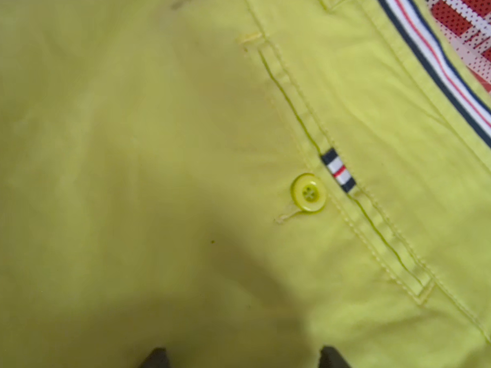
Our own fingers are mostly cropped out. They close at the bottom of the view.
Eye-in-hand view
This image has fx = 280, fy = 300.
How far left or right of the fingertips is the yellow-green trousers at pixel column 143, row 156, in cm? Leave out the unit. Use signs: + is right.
-3.8
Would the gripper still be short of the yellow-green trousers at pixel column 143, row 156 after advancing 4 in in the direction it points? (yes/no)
No.
